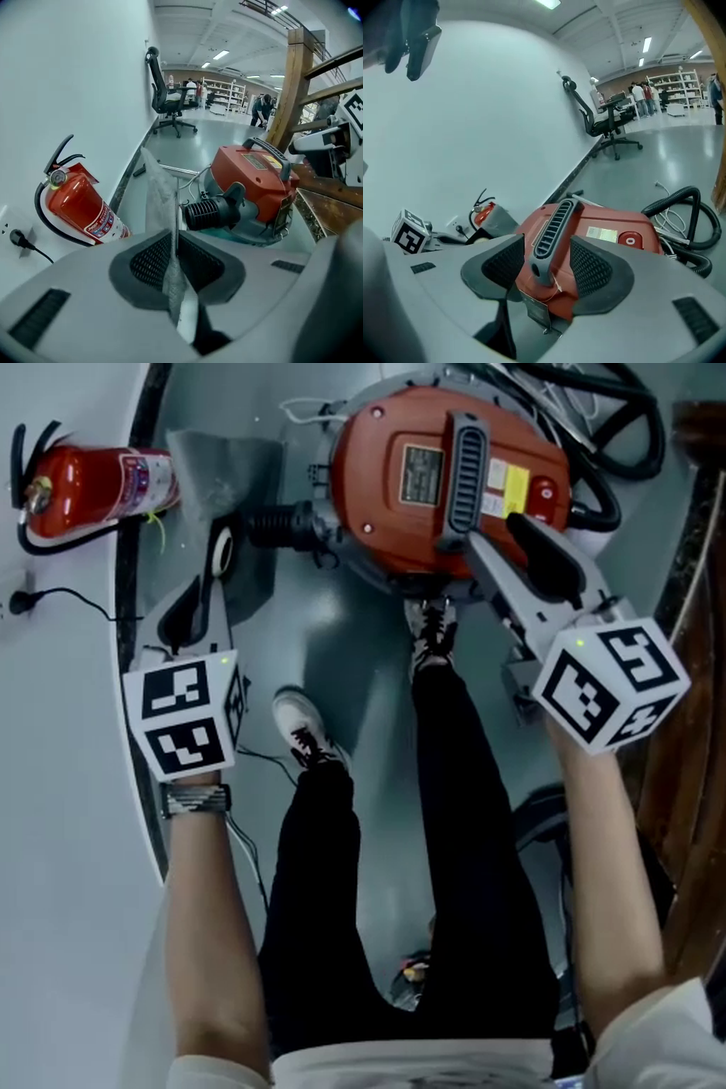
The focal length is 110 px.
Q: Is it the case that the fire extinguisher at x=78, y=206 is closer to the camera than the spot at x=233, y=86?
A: yep
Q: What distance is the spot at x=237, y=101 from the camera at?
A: 4.48 meters
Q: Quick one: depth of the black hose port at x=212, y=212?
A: 0.17 meters
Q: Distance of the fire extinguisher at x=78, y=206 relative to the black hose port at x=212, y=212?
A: 0.29 meters
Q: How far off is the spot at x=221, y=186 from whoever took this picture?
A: 0.23 meters
